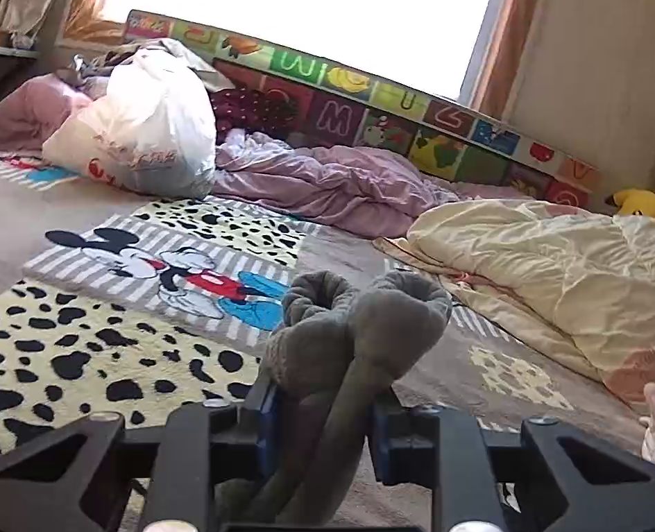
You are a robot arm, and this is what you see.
* **closest to lens, the cream quilt at <585, 275> or the Mickey Mouse blanket at <79, 352>:** The Mickey Mouse blanket
* **sensor-to-surface at <380, 336> distance:** 5.2 inches
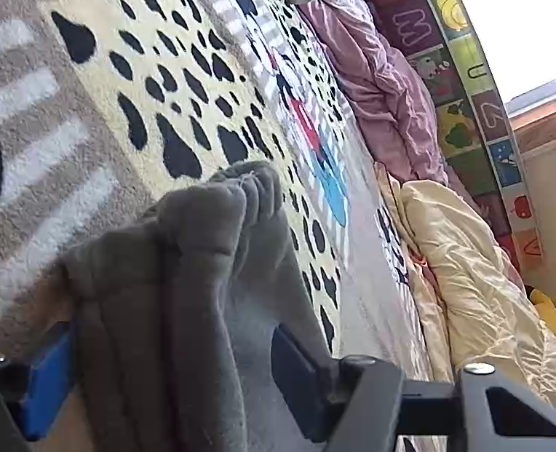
* **closest to lens, the cream quilt at <474, 280> or the surface at <536, 6>:** The cream quilt at <474, 280>
* **sensor-to-surface at <442, 226> distance:** 44.0 inches
